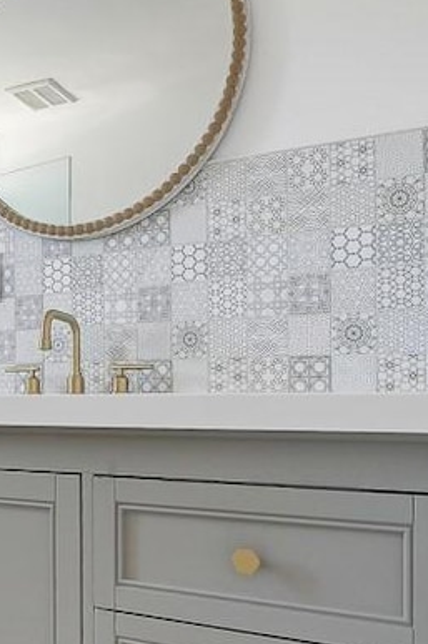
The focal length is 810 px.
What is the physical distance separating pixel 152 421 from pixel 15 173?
39.6 inches

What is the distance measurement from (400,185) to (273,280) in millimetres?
265

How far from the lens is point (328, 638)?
86cm

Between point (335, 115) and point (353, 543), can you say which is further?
point (335, 115)

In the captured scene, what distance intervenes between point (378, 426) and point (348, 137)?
2.57 ft

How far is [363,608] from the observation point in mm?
853

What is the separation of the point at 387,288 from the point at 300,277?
153mm

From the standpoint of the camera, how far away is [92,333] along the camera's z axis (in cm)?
166

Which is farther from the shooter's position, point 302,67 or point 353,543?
point 302,67

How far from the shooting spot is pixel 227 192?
157 cm

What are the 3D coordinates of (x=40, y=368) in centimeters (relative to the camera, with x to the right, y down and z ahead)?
(-37, 10, 169)

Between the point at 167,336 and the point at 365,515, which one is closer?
the point at 365,515

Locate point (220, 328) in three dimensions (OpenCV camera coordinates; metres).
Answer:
(0.01, 0.02, 1.55)

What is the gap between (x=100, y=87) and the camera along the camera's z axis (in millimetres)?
1683

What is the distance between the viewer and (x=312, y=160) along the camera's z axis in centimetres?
150

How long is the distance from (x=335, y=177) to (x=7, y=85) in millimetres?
780

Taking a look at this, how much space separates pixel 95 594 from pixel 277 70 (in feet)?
3.31

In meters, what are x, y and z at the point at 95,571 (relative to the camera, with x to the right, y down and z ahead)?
(-0.15, 0.31, 0.99)

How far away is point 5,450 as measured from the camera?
107cm

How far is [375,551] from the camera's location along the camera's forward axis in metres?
0.86

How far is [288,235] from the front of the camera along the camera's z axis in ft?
4.96
